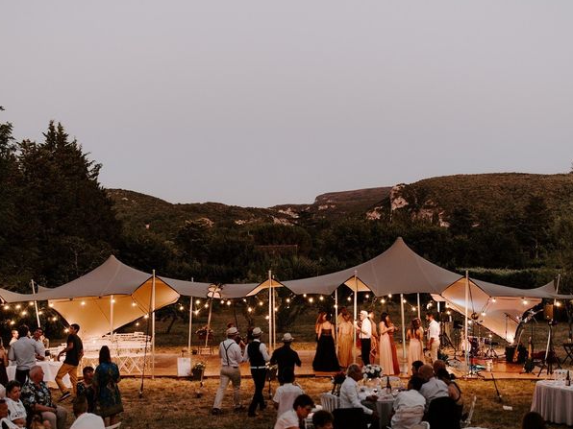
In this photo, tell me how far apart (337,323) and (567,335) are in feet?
35.0

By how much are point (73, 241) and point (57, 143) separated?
77.3ft

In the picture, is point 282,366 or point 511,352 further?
point 511,352

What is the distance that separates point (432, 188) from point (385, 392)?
72.1m

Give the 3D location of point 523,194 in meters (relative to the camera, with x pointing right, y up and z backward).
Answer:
(25.61, 2.18, -71.84)

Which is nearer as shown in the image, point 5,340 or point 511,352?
point 511,352

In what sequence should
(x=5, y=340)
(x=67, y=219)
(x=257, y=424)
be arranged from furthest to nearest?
1. (x=67, y=219)
2. (x=5, y=340)
3. (x=257, y=424)

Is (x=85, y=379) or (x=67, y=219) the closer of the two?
(x=85, y=379)

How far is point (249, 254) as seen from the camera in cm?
4213

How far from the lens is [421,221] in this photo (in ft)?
168

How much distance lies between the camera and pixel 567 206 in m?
19.0

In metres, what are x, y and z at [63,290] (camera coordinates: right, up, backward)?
(-5.21, -1.78, -15.53)

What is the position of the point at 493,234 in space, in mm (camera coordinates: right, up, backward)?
(13914, -1358, -44625)

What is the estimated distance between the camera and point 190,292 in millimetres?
16369

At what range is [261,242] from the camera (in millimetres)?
60756

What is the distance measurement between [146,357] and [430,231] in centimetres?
2936

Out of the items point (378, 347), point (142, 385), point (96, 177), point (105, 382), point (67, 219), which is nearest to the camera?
point (105, 382)

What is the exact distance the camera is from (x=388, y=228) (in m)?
43.7

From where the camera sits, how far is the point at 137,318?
62.8 feet

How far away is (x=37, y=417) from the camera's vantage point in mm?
6294

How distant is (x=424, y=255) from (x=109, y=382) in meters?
29.6

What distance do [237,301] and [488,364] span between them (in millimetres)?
16719

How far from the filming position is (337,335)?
54.7 feet
